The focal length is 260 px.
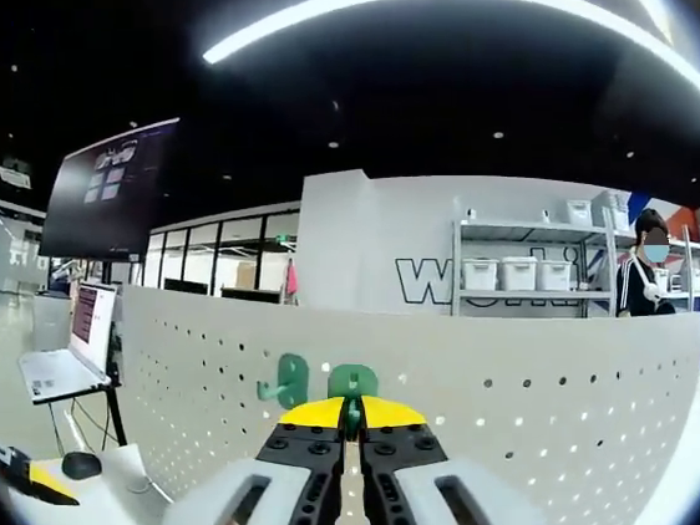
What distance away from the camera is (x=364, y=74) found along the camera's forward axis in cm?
176.1

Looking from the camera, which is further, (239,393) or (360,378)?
(239,393)

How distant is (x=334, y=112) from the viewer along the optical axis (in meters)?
2.25

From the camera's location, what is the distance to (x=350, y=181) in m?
2.87

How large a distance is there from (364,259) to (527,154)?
2109 mm

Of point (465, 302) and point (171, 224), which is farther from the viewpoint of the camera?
point (171, 224)

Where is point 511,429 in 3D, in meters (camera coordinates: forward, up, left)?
(0.115, -0.102, -0.100)

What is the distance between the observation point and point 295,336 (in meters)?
0.17

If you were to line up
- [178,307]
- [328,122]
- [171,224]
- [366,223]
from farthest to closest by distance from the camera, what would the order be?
[171,224] → [366,223] → [328,122] → [178,307]

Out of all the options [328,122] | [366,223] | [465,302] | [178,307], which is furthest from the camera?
[366,223]

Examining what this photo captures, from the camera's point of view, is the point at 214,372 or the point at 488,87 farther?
the point at 488,87

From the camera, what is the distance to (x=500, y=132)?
78.23 inches

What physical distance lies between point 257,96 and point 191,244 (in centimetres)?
331.4

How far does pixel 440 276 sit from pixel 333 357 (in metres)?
2.48

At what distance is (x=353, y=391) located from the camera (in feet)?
0.38

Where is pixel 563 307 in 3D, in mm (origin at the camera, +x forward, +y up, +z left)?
(1881, -406, -2045)

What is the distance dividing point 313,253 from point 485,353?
8.877 feet

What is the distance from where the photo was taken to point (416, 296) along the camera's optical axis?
8.275 ft

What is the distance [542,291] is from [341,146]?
2.40 metres

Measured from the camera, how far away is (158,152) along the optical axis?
1.487 ft

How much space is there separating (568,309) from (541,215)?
3.227ft

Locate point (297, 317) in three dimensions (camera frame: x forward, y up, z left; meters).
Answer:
(0.177, -0.038, 0.037)

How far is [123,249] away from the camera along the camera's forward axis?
0.41 meters
